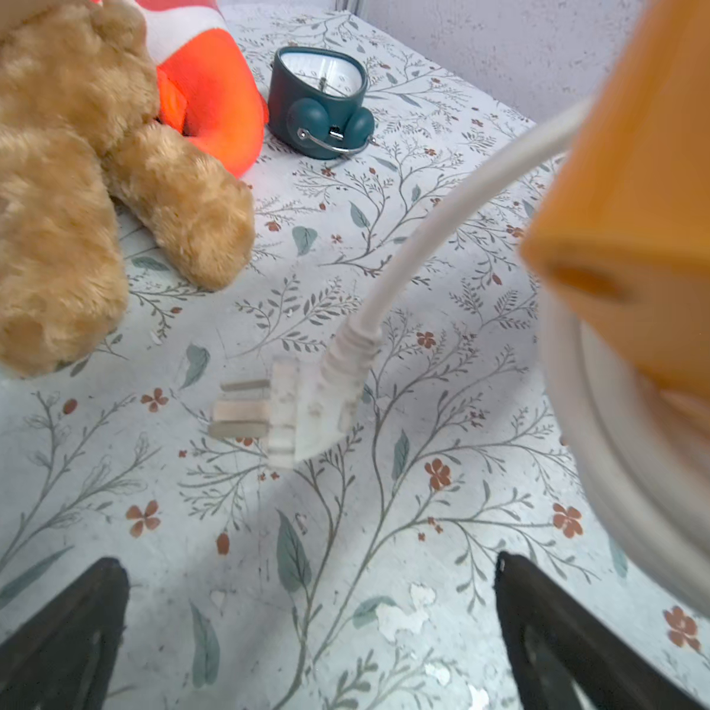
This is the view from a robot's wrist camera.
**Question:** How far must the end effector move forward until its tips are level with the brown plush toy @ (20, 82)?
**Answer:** Approx. 0.145 meters

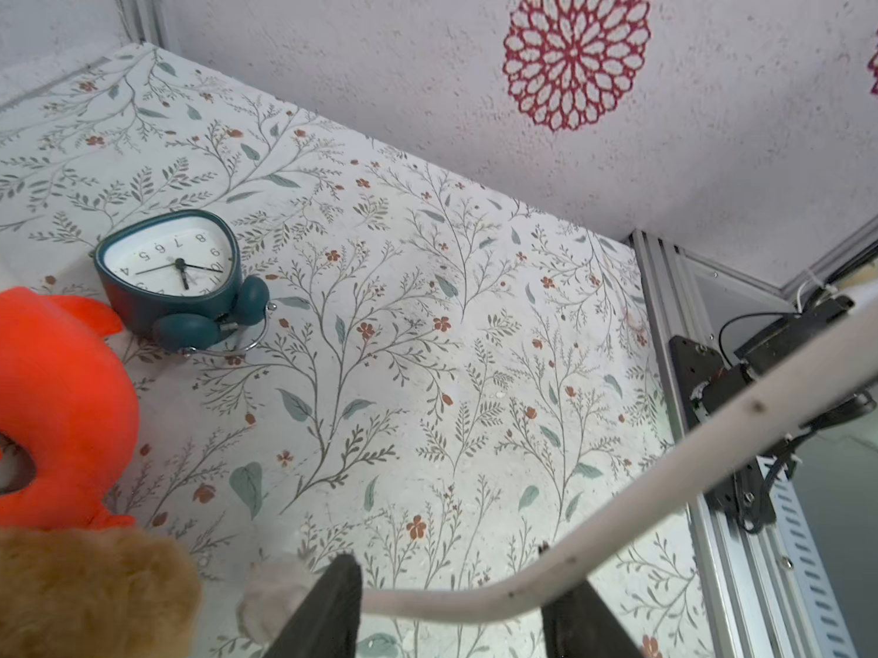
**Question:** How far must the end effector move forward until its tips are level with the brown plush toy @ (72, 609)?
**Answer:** Approx. 0.034 meters

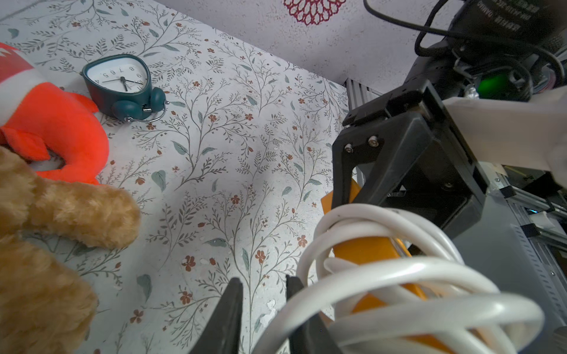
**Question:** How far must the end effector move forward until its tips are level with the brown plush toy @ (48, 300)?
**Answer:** Approx. 0.036 meters

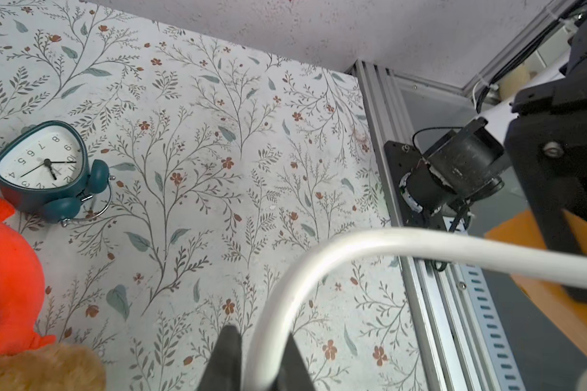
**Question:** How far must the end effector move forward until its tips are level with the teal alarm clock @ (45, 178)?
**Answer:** Approx. 0.213 meters

